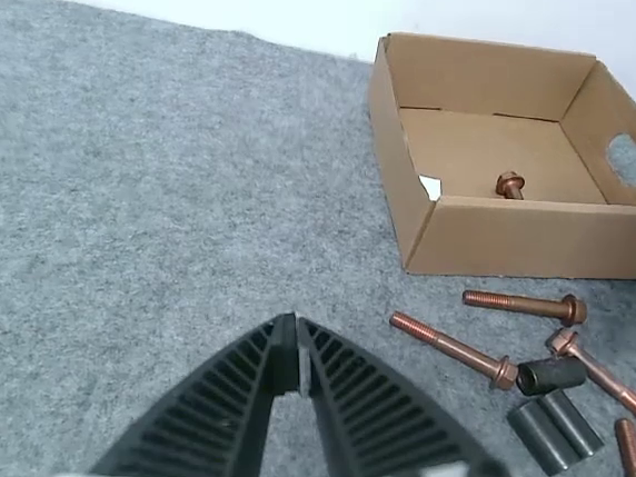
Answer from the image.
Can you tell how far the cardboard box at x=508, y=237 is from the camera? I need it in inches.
11.7 inches
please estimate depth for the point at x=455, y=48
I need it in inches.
15.9 inches
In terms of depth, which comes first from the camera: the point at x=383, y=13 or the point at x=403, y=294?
the point at x=403, y=294
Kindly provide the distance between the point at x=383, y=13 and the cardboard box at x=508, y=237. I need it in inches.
10.3 inches
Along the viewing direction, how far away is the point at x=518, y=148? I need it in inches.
16.8 inches
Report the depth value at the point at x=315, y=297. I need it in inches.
11.8 inches
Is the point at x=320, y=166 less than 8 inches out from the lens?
no
